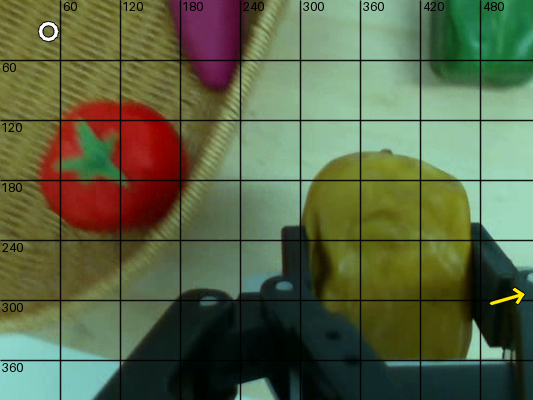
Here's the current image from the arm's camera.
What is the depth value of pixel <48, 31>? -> approximately 42.8 cm
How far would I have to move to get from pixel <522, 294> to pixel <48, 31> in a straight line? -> approximately 37.4 cm
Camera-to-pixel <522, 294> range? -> approximately 13.6 cm
